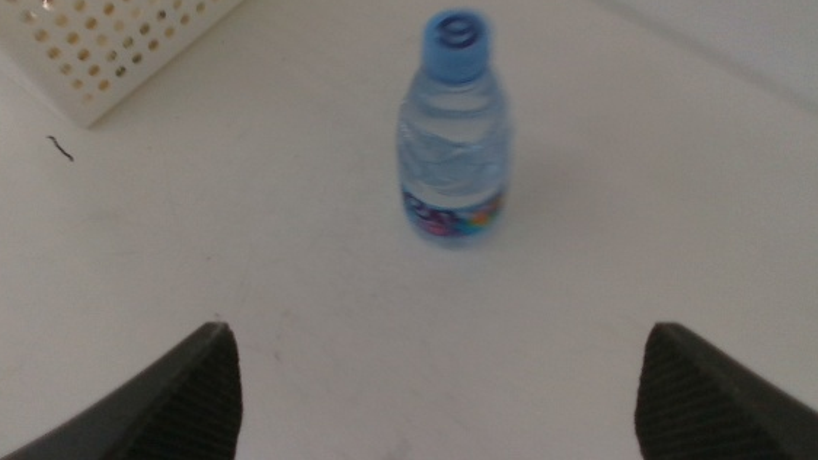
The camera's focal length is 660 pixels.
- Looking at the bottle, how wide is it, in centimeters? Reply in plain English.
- Roughly 5.8 centimetres.
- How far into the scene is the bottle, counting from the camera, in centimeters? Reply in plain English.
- 30.7 centimetres from the camera.
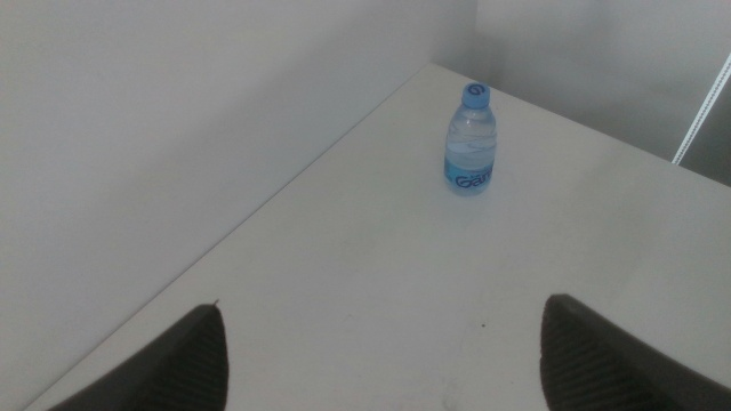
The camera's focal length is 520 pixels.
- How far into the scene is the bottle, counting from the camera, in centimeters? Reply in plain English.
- 62.2 centimetres from the camera.
